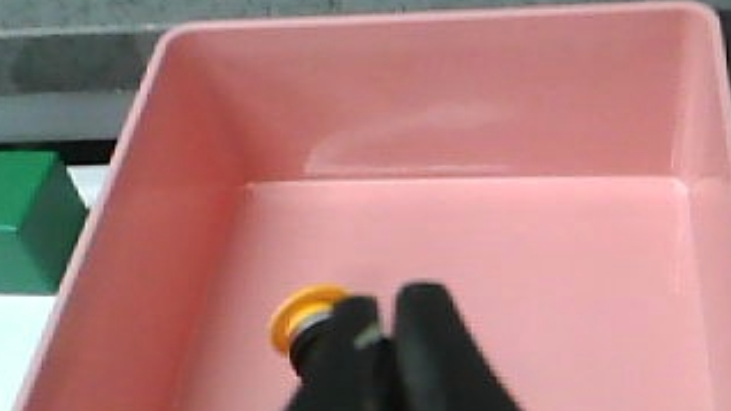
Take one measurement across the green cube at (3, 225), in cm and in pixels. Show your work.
Physical span ≈ 6.5 cm
Endpoints: (3, 152), (3, 292)
Span in the image = 292 - 152 = 140 px
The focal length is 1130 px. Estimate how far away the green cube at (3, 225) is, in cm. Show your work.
Depth = focal length × physical span / span in the image = 1130 × 6.5 / 140 = 52.5 cm
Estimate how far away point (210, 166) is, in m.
0.533
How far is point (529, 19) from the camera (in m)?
0.480
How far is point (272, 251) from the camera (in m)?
0.531
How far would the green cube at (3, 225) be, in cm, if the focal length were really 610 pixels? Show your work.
Depth = focal length × physical span / span in the image = 610 × 6.5 / 140 = 28.3 cm
